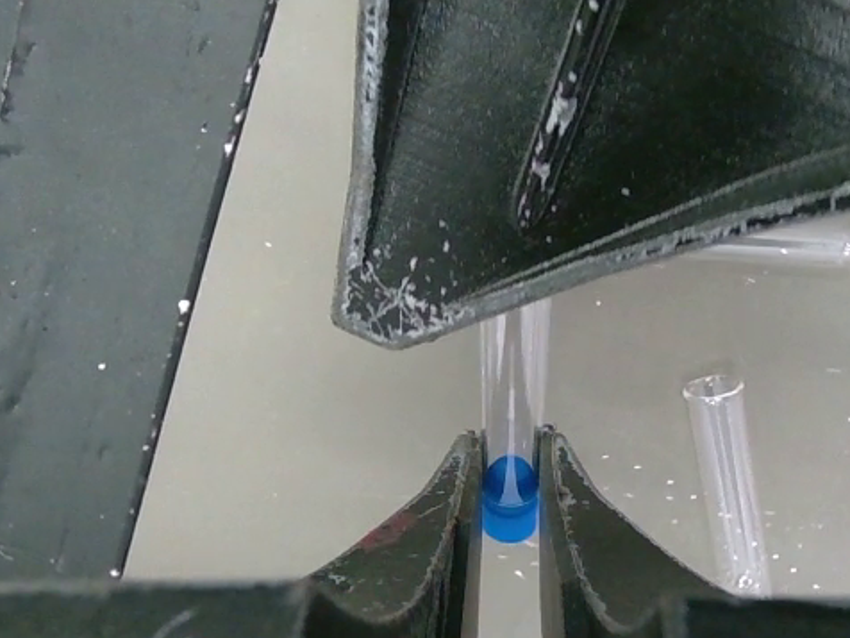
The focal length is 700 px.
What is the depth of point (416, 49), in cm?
8.1
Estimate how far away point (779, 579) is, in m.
0.301
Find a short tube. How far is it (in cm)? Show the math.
Pixel: (716, 404)
Edges: (704, 489), (754, 482)
Apparent size = √((754 - 704)² + (489 - 482)²) = 50 px
True size ≈ 2.1 cm
Depth = focal length · true size / apparent size = 700 · 2.1 / 50 = 29.4 cm
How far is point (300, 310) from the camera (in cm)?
23.6
